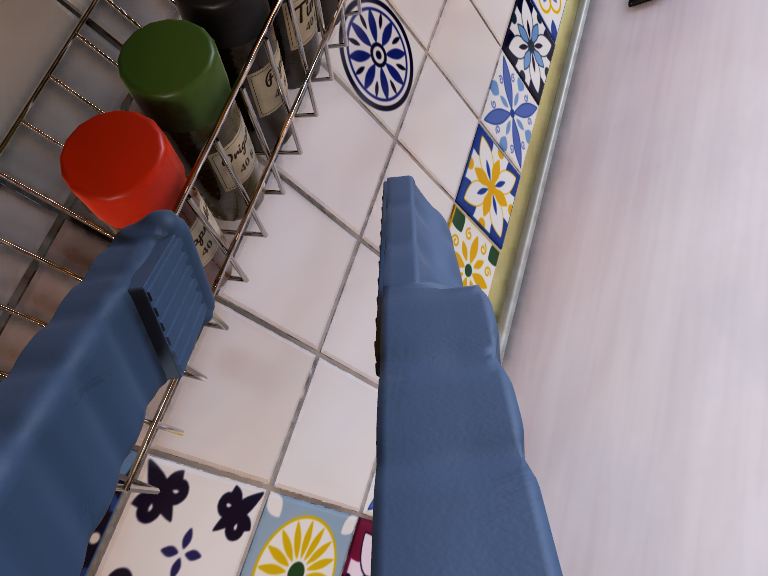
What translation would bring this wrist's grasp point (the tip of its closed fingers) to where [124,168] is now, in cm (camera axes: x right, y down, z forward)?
(-10.3, -2.7, 3.5)

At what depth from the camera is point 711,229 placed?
1.873 feet

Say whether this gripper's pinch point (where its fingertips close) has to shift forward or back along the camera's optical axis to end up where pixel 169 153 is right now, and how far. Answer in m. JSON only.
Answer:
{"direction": "forward", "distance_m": 0.042}

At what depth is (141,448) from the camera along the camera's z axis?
0.26 meters

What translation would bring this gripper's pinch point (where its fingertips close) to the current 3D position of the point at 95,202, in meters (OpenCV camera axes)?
(-0.114, -0.014, 0.034)

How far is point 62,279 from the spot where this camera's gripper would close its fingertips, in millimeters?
218

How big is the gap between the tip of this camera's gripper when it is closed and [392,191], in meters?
0.02

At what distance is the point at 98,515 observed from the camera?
0.12 metres

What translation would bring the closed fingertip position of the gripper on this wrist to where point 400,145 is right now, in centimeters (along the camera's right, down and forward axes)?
(1.4, -11.2, 34.1)

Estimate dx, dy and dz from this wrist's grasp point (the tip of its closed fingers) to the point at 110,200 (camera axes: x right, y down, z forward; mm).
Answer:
(-108, -14, 32)

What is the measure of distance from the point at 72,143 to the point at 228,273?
11.6 cm

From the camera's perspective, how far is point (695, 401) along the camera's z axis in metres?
0.51

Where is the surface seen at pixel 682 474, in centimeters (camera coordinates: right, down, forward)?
(25.2, 15.7, 48.9)

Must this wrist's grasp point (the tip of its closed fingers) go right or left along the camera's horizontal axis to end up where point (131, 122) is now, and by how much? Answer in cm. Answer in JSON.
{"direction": "left", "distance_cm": 10.4}

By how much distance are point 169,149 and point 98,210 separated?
37mm

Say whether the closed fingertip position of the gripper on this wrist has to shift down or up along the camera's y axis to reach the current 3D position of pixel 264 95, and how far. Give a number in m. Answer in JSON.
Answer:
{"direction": "up", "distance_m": 0.086}

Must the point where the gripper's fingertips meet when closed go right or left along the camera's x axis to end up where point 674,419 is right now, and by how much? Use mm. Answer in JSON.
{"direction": "right", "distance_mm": 255}

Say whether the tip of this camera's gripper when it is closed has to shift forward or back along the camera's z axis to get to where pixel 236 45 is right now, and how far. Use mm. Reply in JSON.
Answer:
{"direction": "forward", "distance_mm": 88}

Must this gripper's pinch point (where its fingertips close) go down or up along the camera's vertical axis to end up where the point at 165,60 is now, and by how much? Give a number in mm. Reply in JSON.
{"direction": "up", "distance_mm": 77}

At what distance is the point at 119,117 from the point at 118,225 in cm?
4.4
